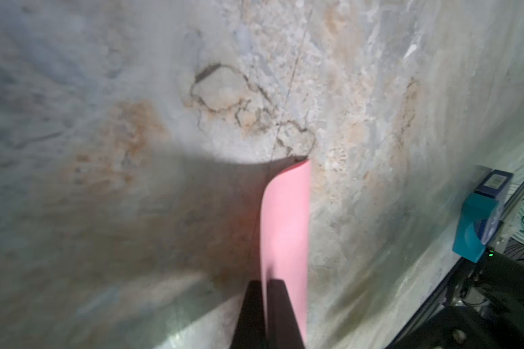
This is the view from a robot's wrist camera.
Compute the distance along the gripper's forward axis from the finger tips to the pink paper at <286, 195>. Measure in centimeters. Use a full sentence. In the gripper's forward direction, the gap from the tips to the pink paper at <286, 195> measures 1.8 cm.
